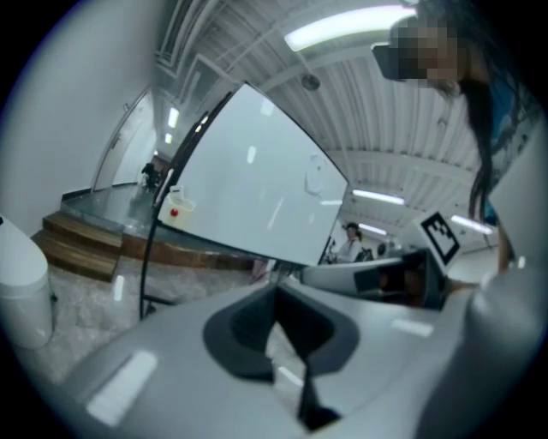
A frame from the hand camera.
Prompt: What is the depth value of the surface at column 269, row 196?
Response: 78.7 cm

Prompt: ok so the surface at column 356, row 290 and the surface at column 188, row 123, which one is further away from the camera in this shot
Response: the surface at column 188, row 123

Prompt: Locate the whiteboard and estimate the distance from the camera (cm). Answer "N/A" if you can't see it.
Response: column 248, row 197, 71.9 cm

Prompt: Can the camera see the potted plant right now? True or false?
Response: false

